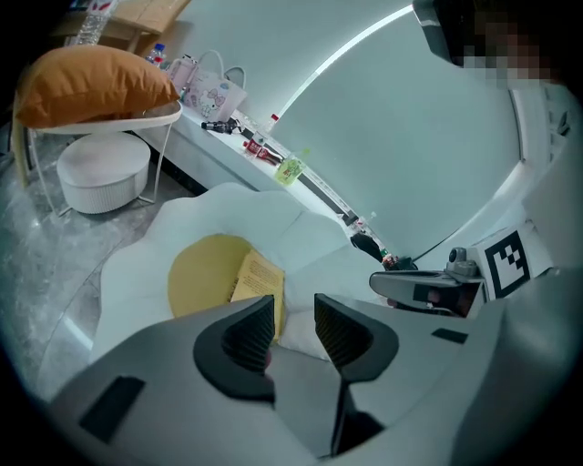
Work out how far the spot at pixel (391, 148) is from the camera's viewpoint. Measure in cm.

62.6 cm.

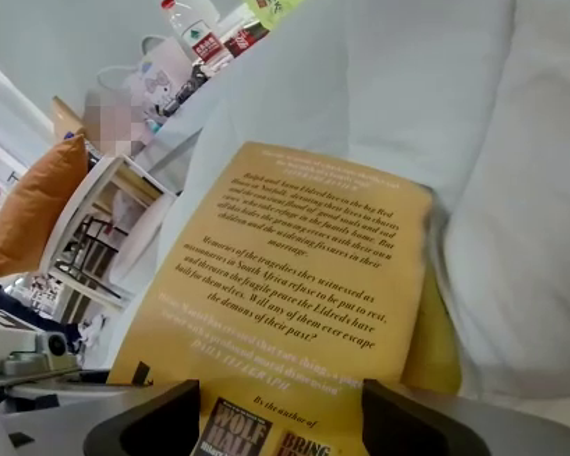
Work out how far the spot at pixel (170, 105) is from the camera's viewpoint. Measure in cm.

60.5 cm.

